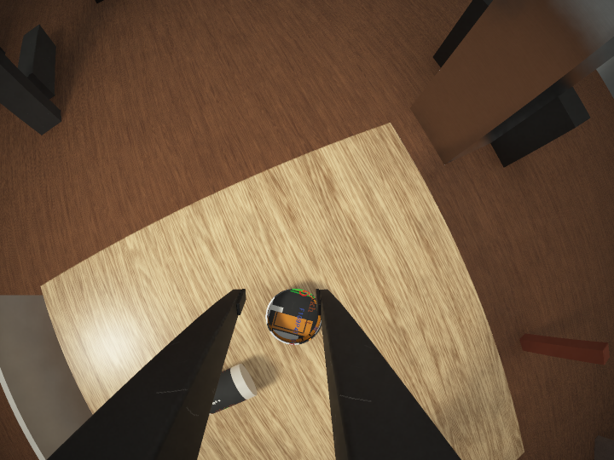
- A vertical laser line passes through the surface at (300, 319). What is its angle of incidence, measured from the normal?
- 0 degrees.
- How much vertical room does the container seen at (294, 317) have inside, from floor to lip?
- 2.7 cm.
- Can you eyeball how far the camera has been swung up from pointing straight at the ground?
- 12 degrees.
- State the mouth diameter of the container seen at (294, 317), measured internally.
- 7.9 cm.
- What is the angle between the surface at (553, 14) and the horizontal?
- 90 degrees.
